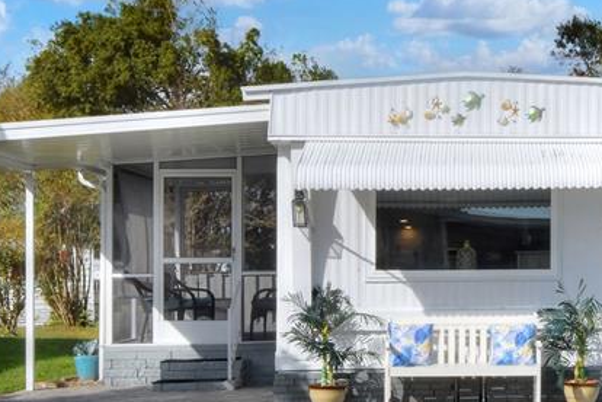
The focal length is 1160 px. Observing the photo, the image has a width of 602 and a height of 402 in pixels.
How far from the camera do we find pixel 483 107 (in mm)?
11442

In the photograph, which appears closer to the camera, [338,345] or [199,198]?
[338,345]

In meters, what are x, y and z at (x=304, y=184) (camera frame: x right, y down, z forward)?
(0.04, -0.15, 10.78)

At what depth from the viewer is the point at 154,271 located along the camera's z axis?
565 inches

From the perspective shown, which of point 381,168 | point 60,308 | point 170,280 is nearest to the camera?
point 381,168

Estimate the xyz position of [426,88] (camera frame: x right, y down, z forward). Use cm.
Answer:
(125, -112, 1151)

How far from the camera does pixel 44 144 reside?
1287 cm

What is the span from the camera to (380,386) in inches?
453

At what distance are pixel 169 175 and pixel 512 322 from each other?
17.2 ft

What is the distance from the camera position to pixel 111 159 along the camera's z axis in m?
14.3

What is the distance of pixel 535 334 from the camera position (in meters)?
10.7

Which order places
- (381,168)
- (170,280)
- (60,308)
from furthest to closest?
1. (60,308)
2. (170,280)
3. (381,168)

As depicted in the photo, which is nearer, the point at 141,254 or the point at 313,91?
the point at 313,91

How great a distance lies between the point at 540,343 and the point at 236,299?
4.36m

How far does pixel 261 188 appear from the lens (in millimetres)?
14217

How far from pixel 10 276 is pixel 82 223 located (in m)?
2.42

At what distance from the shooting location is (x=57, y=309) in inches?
1124

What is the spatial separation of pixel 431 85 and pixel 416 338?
8.29ft

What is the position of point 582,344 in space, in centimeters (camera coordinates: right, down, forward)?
(268, 137, 1080)

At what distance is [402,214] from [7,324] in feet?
63.2

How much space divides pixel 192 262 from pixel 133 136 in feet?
7.56

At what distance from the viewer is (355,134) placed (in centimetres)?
1145

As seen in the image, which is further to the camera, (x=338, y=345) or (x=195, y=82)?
(x=195, y=82)
